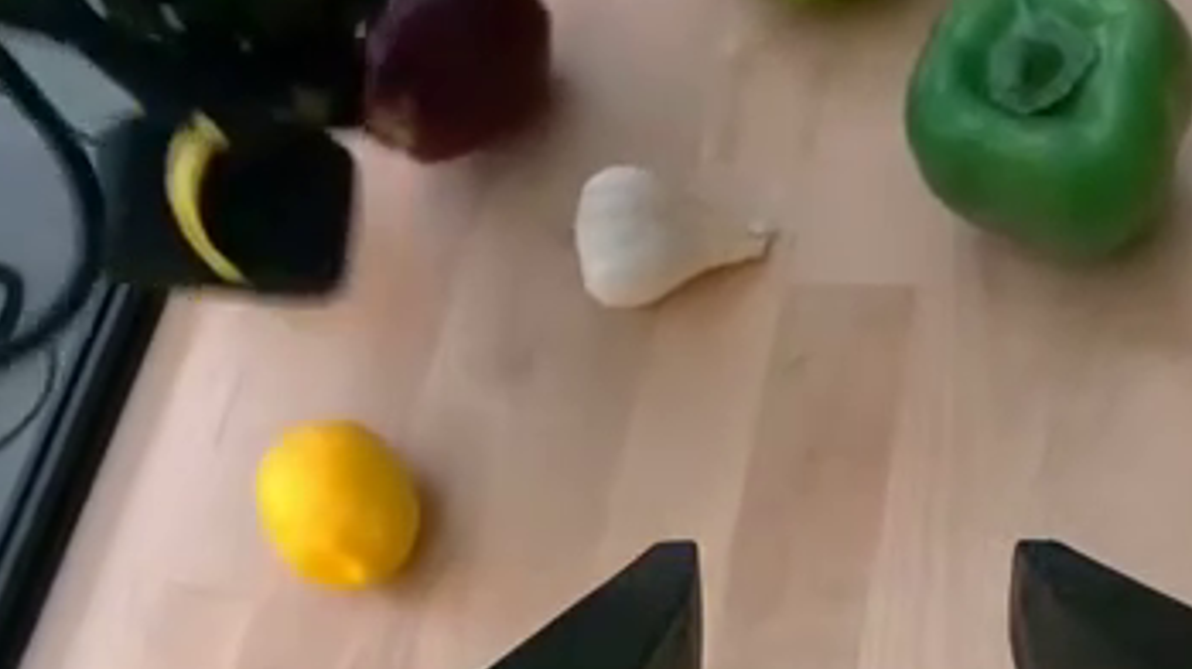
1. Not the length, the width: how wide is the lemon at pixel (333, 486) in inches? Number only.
2.0
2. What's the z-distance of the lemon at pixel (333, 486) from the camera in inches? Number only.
14.5
